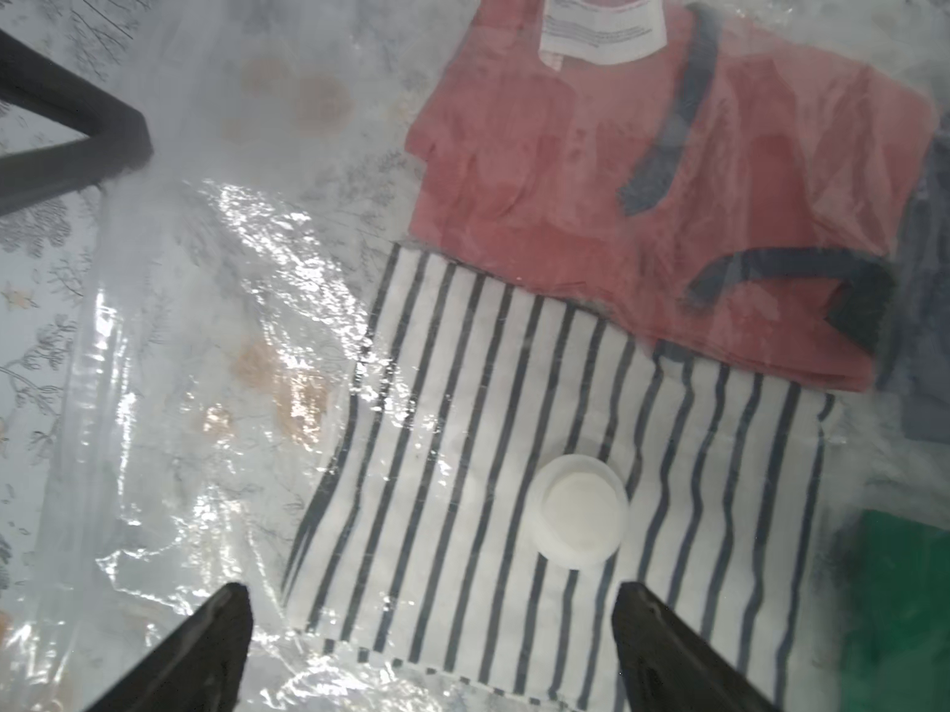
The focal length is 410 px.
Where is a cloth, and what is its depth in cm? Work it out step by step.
Location: (497, 380)
Opposite edges: (334, 433), (799, 599)
Size in pixels = sqrt((799 - 334)^2 + (599 - 433)^2) = 494 px
Physical size: about 27.0 cm
Depth = focal length * physical size / size in pixels = 410 * 27.0 / 494 = 22.4 cm
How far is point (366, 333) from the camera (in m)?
0.25
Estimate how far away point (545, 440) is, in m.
0.24
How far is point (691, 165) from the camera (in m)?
0.24
